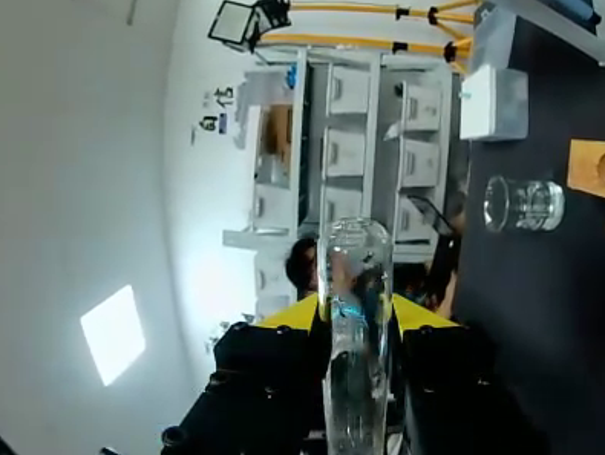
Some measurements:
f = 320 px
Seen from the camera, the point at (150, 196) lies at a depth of 245.5 centimeters.
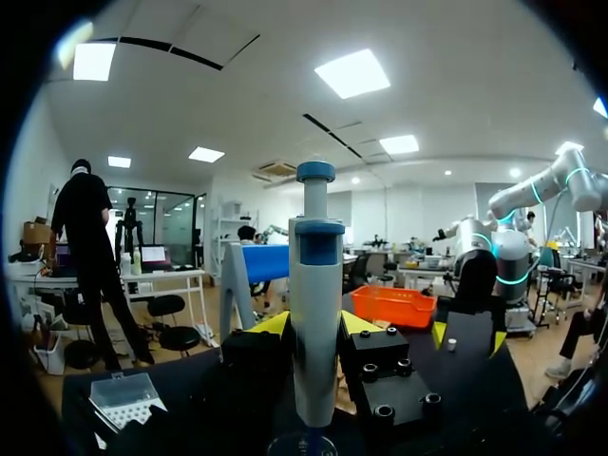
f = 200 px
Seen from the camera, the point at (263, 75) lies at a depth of 149.0 centimeters.
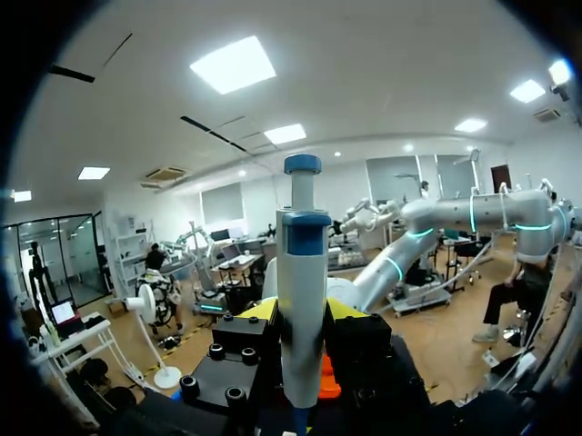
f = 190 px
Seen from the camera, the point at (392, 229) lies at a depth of 445.4 centimeters.
